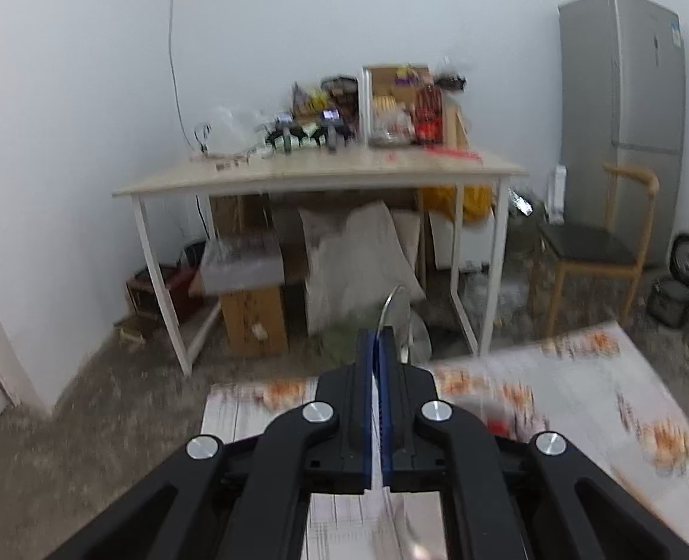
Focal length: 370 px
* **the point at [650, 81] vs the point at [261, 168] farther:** the point at [650, 81]
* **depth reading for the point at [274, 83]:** 195 cm
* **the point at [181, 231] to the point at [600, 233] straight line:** 230 cm
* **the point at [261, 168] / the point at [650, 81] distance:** 200 cm
